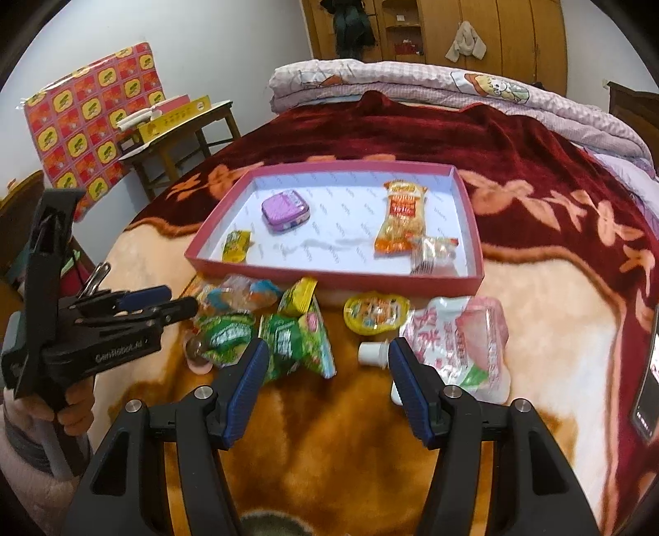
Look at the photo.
The long orange cracker pack at x=401, y=219 or the purple tin at x=285, y=214: which one is farther away from the camera? Answer in a sentence.
It would be the purple tin.
What's the z-distance of the green pea packs at x=294, y=342 from the camera, in mm? Tell me briefly.
Roughly 153 mm.
Which is the far one, the pink tray at x=337, y=284 or the white spouted pouch at x=457, y=342? Answer in a sentence.
That's the pink tray.
please estimate depth for the fleecy blanket at x=330, y=453
I need it in mm. Tell me briefly.
Around 135 mm.
depth of the yellow-lidded jelly cup at x=377, y=315
I need it in mm. Tell me briefly.
Looks like 178 mm.
How much is the distance from the green pea packs at x=294, y=342 to the purple tin at x=285, y=214, in mm? Answer in a sentence.
I'd say 156 mm.
